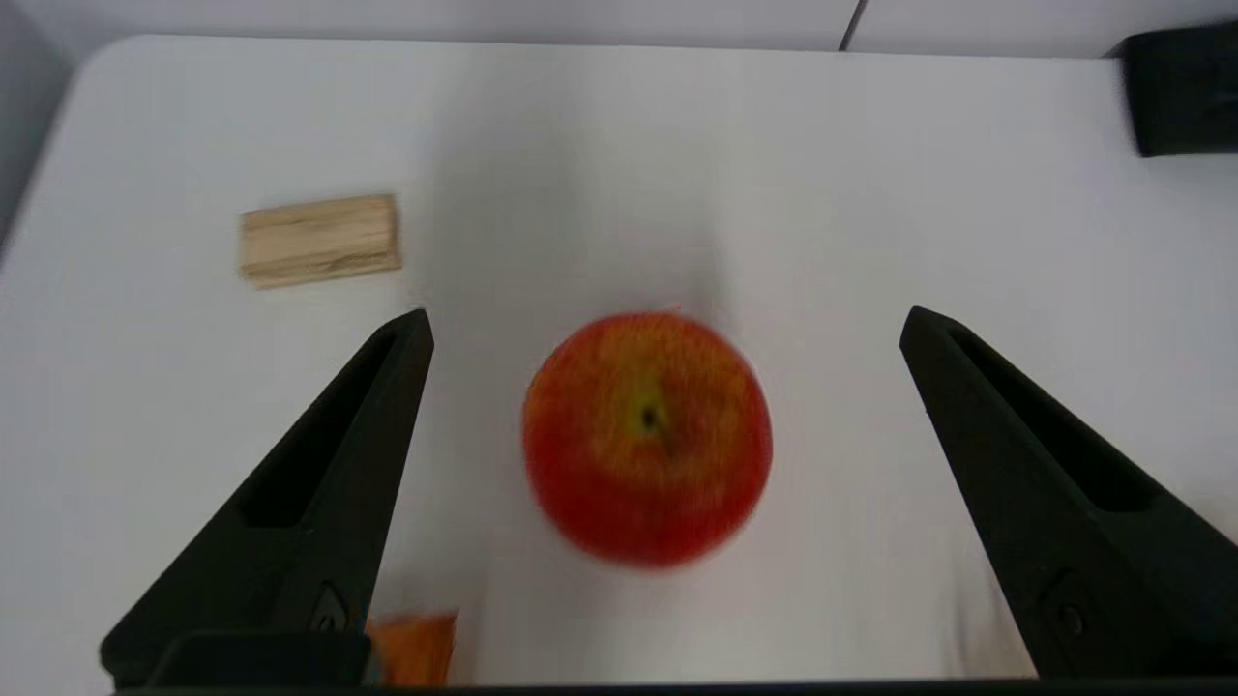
1. Guess how far the wooden block @ (319, 239) is from the lens. Answer in meters. Leave out the unit.
0.26
2. Planning a pinch grasp: is the wooden block @ (319, 239) narrower than the 0.02 meters finger gap?
nope
3. What is the length of the wooden block @ (319, 239) at its widest or tallest, whichever is longer in meters? Leave out the unit.
0.06
